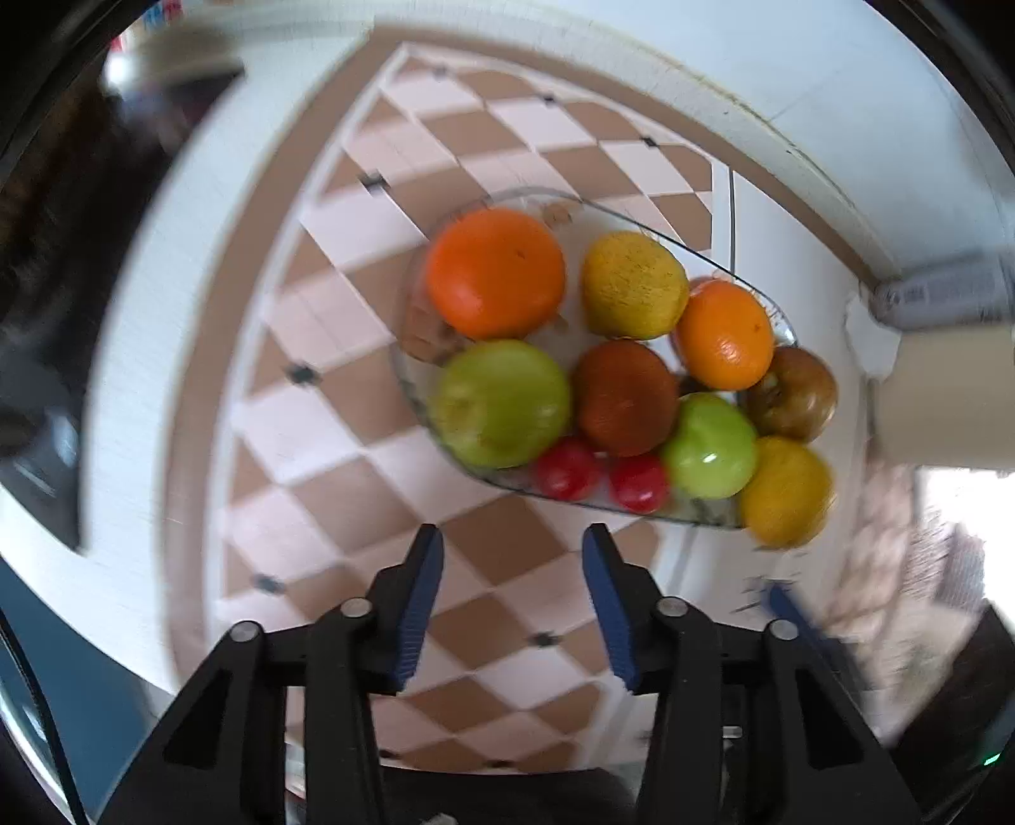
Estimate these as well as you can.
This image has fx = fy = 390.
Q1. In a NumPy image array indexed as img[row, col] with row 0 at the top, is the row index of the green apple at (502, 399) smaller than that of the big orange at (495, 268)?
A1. no

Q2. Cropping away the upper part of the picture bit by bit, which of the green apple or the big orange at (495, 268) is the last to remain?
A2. the green apple

